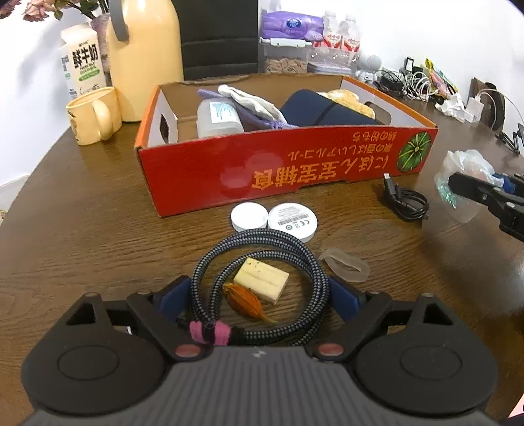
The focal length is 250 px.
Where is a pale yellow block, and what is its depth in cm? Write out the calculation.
Location: (262, 282)
Endpoints: (238, 270), (283, 289)
Size in pixels = √((283 - 238)² + (289 - 270)²) = 49 px
True size ≈ 3.2 cm
Depth = focal length · true size / size in pixels = 250 · 3.2 / 49 = 16.3 cm
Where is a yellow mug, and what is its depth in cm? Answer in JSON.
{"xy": [92, 114], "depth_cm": 29.3}
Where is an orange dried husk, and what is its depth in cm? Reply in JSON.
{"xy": [245, 303], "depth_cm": 14.3}
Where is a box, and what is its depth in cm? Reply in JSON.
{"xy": [288, 170], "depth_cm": 20.9}
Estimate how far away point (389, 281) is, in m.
0.16
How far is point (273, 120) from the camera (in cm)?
24.0
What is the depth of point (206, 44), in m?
0.42
